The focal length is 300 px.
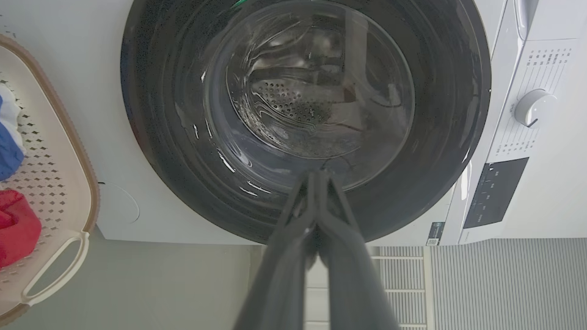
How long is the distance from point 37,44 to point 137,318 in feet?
2.298

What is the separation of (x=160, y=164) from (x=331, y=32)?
31.6 cm

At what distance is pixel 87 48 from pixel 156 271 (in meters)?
0.680

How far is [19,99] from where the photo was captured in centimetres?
42.6

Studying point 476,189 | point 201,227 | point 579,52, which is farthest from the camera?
point 201,227

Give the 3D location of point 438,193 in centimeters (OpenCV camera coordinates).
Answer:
(22.6, 4.5, 44.7)

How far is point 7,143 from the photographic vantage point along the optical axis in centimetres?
41.7

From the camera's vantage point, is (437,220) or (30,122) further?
(437,220)

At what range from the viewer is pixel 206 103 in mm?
463

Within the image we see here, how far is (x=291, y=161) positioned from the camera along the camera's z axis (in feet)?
1.815

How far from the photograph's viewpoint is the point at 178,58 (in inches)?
15.90

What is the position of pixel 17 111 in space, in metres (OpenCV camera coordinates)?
(-0.370, -0.073, 0.430)

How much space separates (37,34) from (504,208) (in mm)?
820

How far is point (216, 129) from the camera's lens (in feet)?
1.595

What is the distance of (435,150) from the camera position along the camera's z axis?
1.384 ft

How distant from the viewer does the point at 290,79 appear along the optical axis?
46.7 centimetres

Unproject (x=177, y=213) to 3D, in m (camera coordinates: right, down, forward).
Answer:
(-0.224, 0.093, 0.614)

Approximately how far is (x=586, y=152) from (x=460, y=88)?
0.341 metres

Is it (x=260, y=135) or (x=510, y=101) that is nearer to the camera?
(x=510, y=101)

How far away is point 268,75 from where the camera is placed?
18.46 inches

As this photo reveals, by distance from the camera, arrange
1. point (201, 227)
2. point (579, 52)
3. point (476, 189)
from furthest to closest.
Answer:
point (201, 227) > point (476, 189) > point (579, 52)

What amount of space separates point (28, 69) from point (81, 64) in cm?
7.3

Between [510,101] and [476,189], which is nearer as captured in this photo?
[510,101]
